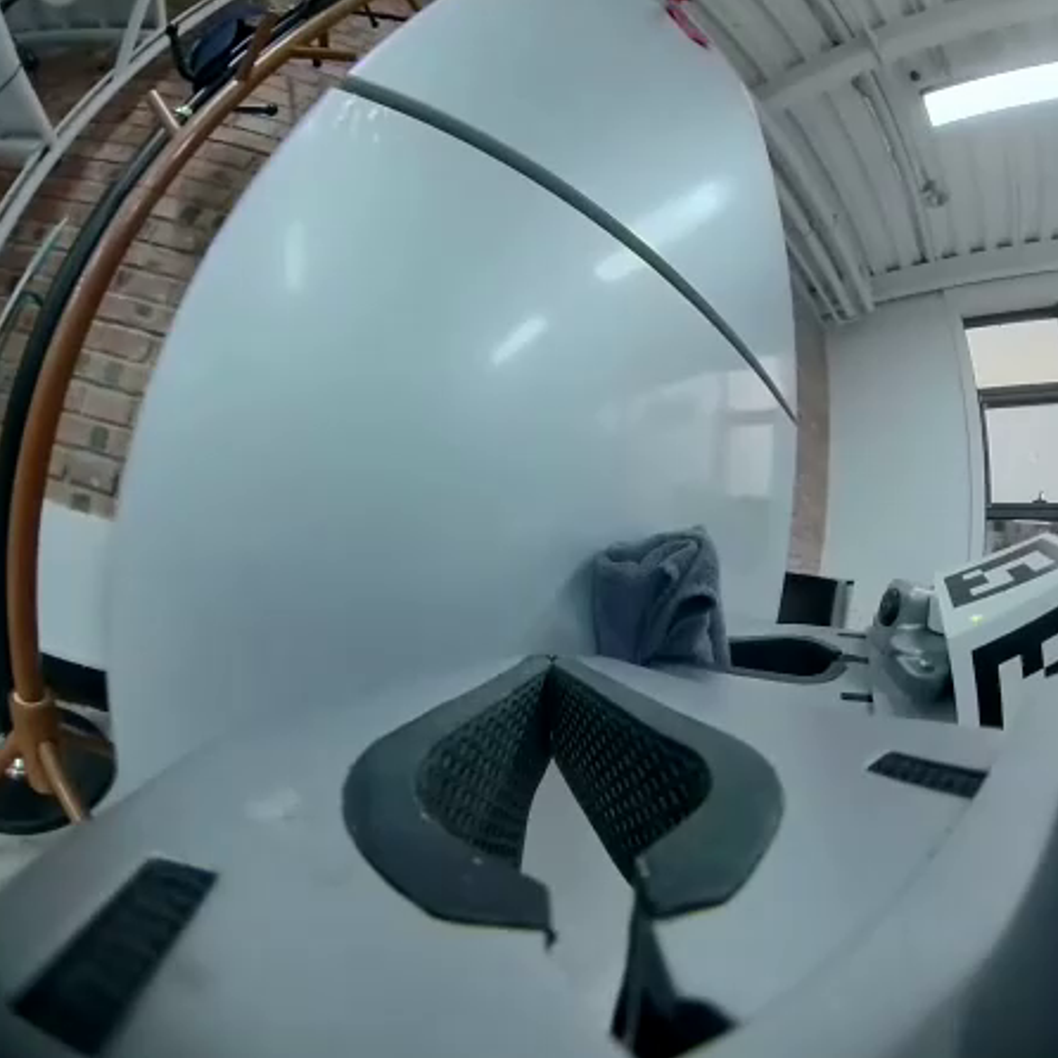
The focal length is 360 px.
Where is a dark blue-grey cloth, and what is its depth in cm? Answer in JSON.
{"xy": [655, 587], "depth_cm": 14.9}
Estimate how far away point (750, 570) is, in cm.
29.7
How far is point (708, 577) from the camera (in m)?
0.146
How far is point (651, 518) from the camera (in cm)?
20.3
